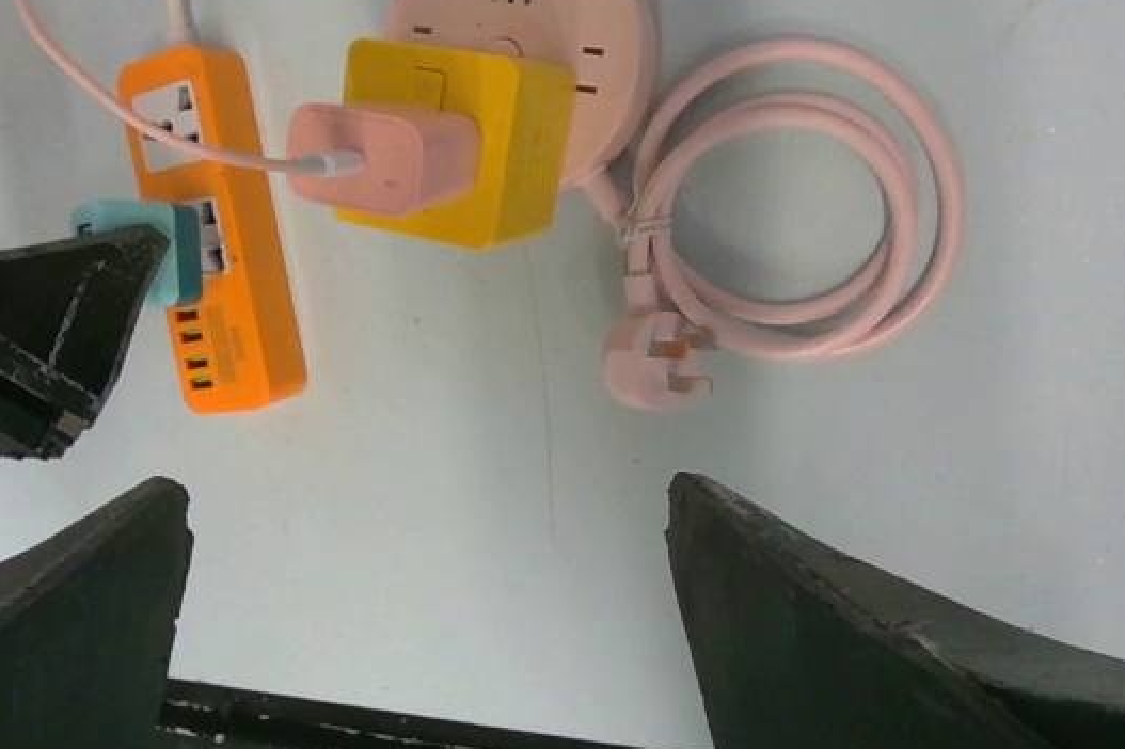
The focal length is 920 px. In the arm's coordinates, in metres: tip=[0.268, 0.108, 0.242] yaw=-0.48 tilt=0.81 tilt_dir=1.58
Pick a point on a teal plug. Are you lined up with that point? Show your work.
Teal plug: pixel (99, 216)
Where the gripper would land, going straight down: (683, 337)
Error right in the picture: about -0.208 m
Error up in the picture: about 0.043 m
Picture right, in the arm's axes = (cos(yaw), sin(yaw)) = (cos(-0.48), sin(-0.48)) = (0.887, -0.462)
Picture up, in the arm's axes = (-sin(yaw), cos(yaw)) = (0.462, 0.887)
Move = error right * picture right + error up * picture up = -0.208 * (0.887, -0.462) + 0.043 * (0.462, 0.887) = (-0.165, 0.134) m
New position = tip + move = (0.268, 0.108) + (-0.165, 0.134) = (0.103, 0.242) m
Length of the move = sqrt((-0.165)^2 + 0.134^2) = 0.213 m
Lined up (within 0.02 m)? 0.213 >= 0.02, so no
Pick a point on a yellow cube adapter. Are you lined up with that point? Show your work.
Yellow cube adapter: pixel (506, 92)
Where the gripper would land, going straight down: (683, 337)
Error right in the picture: about -0.042 m
Error up in the picture: about 0.079 m
Picture right, in the arm's axes = (cos(yaw), sin(yaw)) = (cos(-0.48), sin(-0.48)) = (0.887, -0.462)
Picture up, in the arm's axes = (-sin(yaw), cos(yaw)) = (0.462, 0.887)
Move = error right * picture right + error up * picture up = -0.042 * (0.887, -0.462) + 0.079 * (0.462, 0.887) = (-0.001, 0.089) m
New position = tip + move = (0.268, 0.108) + (-0.001, 0.089) = (0.267, 0.197) m
Length of the move = sqrt((-0.001)^2 + 0.089^2) = 0.089 m
Lined up (within 0.02 m)? 0.089 >= 0.02, so no
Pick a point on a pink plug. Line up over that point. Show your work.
Pink plug: pixel (419, 146)
Where the gripper would land, going straight down: (683, 337)
Error right in the picture: about -0.051 m
Error up in the picture: about 0.061 m
Picture right, in the arm's axes = (cos(yaw), sin(yaw)) = (cos(-0.48), sin(-0.48)) = (0.887, -0.462)
Picture up, in the arm's axes = (-sin(yaw), cos(yaw)) = (0.462, 0.887)
Move = error right * picture right + error up * picture up = -0.051 * (0.887, -0.462) + 0.061 * (0.462, 0.887) = (-0.017, 0.078) m
New position = tip + move = (0.268, 0.108) + (-0.017, 0.078) = (0.251, 0.186) m
Length of the move = sqrt((-0.017)^2 + 0.078^2) = 0.080 m
Lined up already (within 0.02 m)? 0.080 >= 0.02, so no
